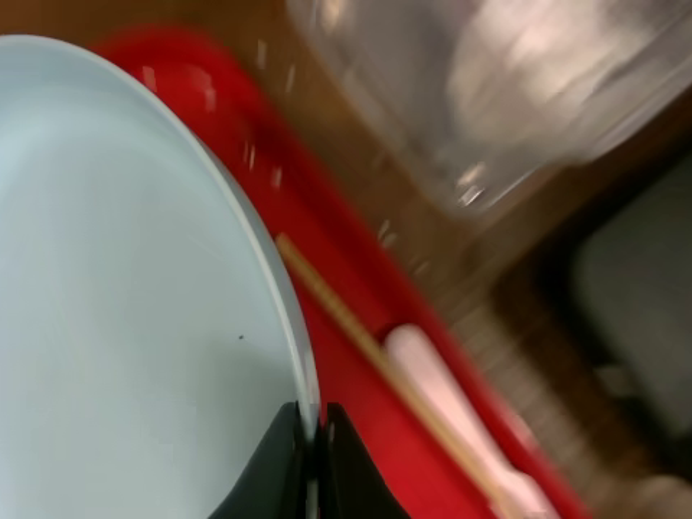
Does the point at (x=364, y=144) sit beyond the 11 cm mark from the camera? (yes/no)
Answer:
Yes
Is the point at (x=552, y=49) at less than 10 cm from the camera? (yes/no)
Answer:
No
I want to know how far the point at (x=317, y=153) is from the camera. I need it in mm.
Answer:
I'd say 269 mm.
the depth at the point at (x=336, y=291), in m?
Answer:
0.261 m or so.
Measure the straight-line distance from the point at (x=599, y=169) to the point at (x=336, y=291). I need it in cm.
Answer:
Straight line: 19.5 cm.
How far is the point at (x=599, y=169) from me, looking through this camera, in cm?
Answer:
Roughly 31.6 cm from the viewpoint.
